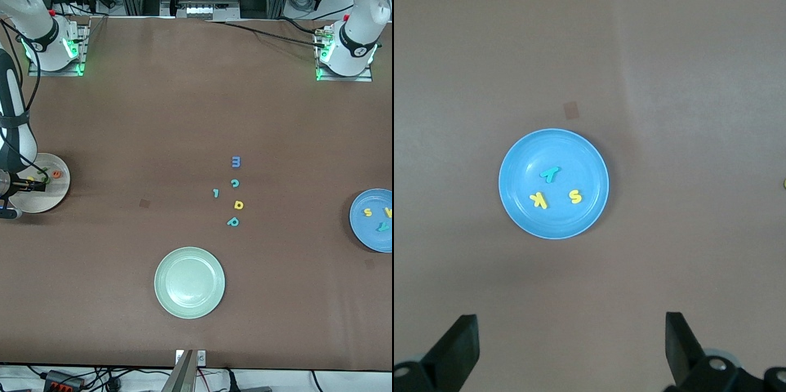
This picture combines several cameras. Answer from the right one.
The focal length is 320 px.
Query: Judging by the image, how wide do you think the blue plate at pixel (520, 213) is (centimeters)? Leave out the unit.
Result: 20.0
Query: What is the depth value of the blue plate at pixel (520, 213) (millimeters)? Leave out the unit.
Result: 585
